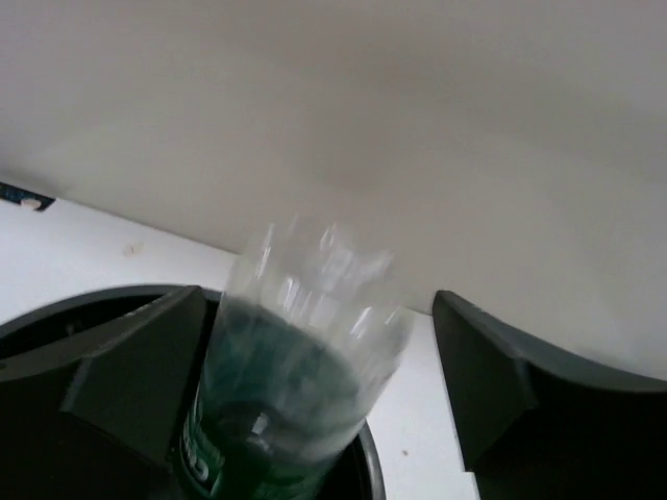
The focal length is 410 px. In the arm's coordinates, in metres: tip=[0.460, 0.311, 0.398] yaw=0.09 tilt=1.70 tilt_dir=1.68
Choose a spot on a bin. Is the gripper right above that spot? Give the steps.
Bin: at (64, 307)
Where the gripper would land: below the picture
Gap right in the picture ≈ -0.132 m
Gap up in the picture ≈ 0.047 m
Picture right, in the arm's axes = (cos(yaw), sin(yaw)) = (cos(0.09), sin(0.09)) = (0.996, 0.090)
Picture up, in the arm's axes = (-sin(yaw), cos(yaw)) = (-0.090, 0.996)
Move = gap right × picture right + gap up × picture up = -0.132 × (0.996, 0.090) + 0.047 × (-0.090, 0.996) = (-0.136, 0.035) m
New position = tip + move = (0.460, 0.311) + (-0.136, 0.035) = (0.324, 0.346) m
Length of the move = √((-0.136)² + 0.035²) = 0.140 m
Lined up (within 0.02 m)? 0.140 ≥ 0.02, so no
